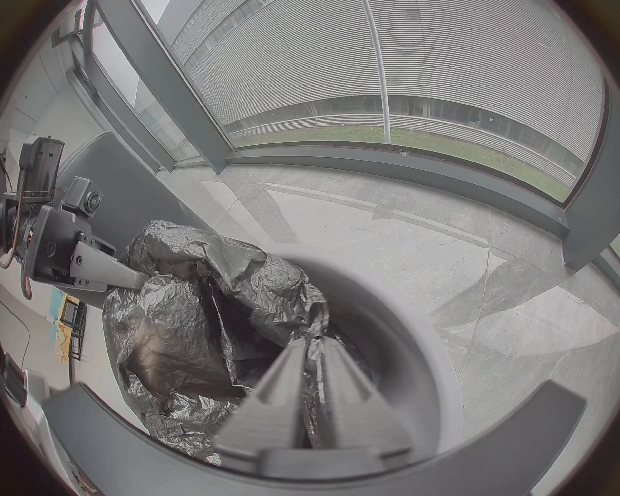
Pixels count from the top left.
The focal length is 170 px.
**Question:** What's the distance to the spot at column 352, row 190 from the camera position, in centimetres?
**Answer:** 45.0 centimetres

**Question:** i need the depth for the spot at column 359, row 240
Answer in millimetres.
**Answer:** 368 millimetres

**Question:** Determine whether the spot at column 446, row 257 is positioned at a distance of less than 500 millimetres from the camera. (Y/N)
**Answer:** Y

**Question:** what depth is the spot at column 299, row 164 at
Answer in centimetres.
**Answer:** 59.3 centimetres

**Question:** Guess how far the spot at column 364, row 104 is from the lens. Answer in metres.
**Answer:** 0.367 metres

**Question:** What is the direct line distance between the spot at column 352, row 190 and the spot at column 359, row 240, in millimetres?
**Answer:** 165 millimetres

